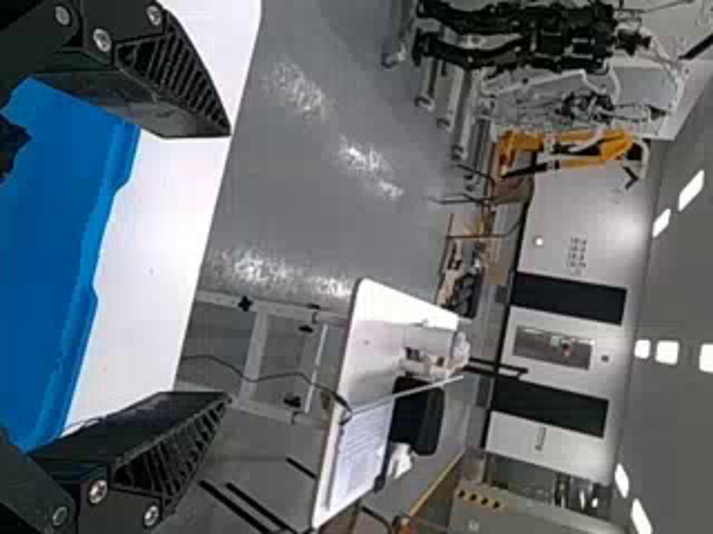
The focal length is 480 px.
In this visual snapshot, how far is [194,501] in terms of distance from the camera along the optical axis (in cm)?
185.0

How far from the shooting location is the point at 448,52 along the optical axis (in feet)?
9.682

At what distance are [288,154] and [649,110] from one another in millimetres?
2917

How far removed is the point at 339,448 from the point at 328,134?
158.2 centimetres

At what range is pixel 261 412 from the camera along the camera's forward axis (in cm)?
131.8

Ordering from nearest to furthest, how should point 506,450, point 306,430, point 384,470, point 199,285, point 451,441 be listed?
point 384,470 → point 199,285 → point 306,430 → point 451,441 → point 506,450

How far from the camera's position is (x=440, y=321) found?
187.1cm

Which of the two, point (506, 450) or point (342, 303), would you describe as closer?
point (342, 303)

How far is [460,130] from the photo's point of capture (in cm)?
419.5

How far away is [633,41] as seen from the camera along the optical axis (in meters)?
2.429

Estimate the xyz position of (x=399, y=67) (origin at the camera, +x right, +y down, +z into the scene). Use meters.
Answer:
(0.271, -1.221, 2.923)

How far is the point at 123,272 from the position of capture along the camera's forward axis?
1.573 ft

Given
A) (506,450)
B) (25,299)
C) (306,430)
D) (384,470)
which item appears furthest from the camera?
(506,450)

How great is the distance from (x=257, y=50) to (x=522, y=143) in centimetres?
506.6

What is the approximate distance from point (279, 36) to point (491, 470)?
8511 mm

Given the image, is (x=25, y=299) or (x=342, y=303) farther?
(x=342, y=303)

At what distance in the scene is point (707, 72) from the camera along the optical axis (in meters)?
5.305

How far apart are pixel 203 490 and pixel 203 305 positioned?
739 mm

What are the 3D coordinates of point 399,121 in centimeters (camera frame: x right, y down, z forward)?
(28.4, -93.5, 306.8)

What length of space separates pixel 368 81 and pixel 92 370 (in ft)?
7.925

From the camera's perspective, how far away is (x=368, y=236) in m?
2.942

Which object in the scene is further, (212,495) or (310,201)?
(310,201)

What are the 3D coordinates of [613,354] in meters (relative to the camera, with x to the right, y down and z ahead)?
(4.296, 1.473, 7.658)
